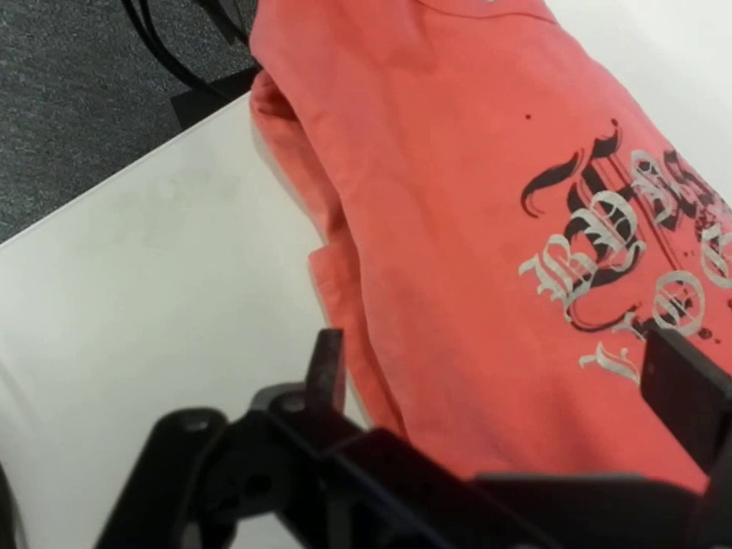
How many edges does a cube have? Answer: Twelve edges
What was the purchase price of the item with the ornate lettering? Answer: The photo cannot tell.
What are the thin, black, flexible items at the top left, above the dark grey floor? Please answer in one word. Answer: Cables
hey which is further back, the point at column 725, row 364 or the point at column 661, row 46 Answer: the point at column 661, row 46
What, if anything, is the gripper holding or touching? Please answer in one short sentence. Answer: The gripper does not appear to be grasping anything, although its open jaws are positioned over the printed garment.
